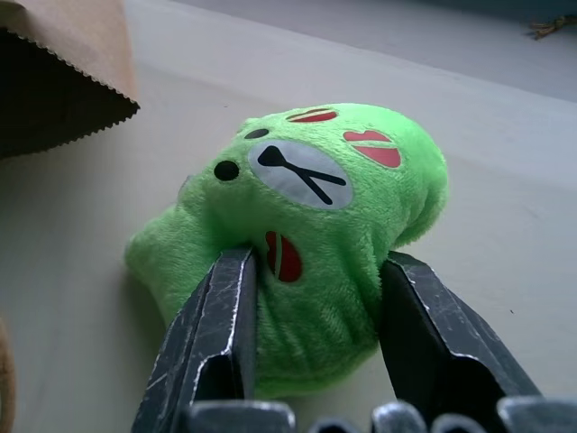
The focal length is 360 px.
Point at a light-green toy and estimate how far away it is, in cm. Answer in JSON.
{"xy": [331, 185], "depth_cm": 8.4}
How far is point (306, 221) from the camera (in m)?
0.082
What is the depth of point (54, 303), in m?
0.119
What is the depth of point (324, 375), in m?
0.082
